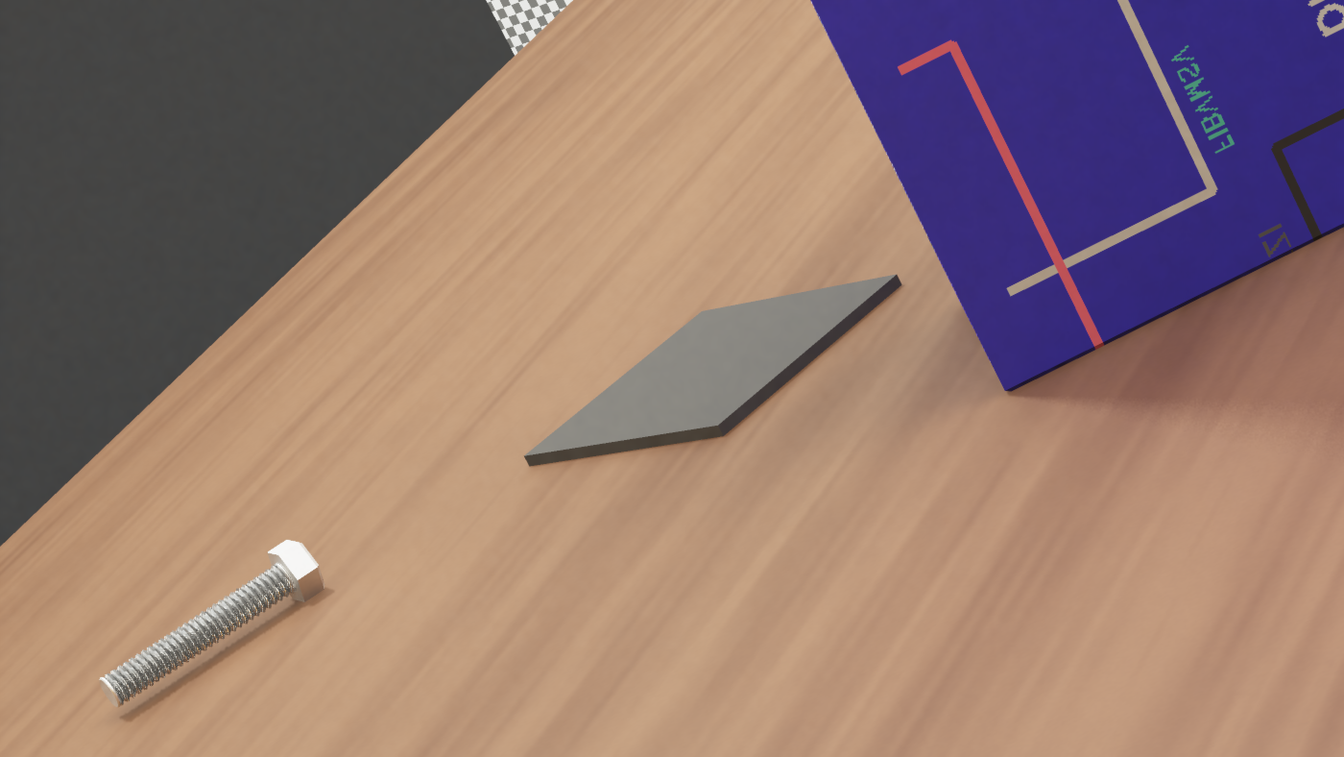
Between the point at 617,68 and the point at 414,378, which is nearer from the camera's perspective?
the point at 414,378

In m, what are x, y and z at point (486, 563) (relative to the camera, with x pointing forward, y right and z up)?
(0.678, -0.030, -0.030)

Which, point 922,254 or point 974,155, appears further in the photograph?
point 922,254

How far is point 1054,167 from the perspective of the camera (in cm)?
62.2

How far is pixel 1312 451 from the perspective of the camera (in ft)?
1.805

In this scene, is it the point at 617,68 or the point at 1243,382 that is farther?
the point at 617,68

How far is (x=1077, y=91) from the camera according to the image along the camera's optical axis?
61.9cm

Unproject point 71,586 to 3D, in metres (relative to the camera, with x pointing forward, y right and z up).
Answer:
(0.790, -0.113, -0.039)

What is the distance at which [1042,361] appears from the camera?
630mm

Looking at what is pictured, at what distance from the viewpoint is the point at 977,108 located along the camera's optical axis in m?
0.619

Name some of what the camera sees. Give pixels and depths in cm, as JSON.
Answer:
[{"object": "tile", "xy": [712, 372], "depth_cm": 70.9}]

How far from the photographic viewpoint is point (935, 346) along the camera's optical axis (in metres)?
0.670

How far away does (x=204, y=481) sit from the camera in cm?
81.4

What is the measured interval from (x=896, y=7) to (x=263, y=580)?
162 mm

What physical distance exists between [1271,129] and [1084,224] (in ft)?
0.101

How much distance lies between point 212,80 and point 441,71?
0.424 ft

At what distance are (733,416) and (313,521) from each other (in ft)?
0.338

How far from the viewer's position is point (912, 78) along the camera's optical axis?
617 millimetres
